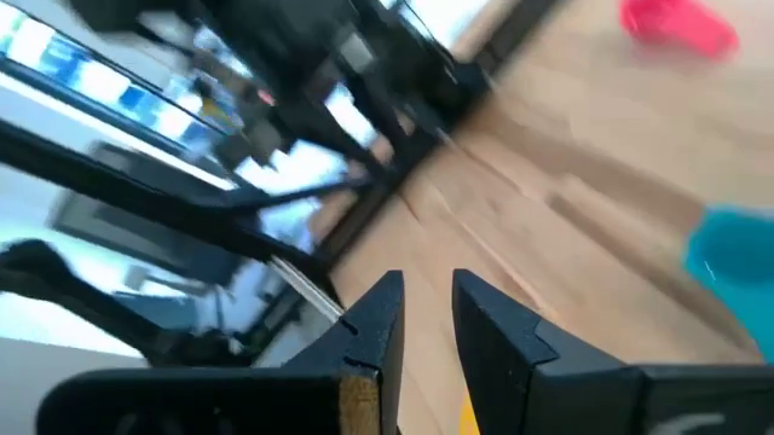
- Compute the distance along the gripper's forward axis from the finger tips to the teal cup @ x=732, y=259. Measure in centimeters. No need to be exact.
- about 19cm
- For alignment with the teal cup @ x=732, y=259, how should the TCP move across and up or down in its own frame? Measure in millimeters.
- 267mm right / 88mm down
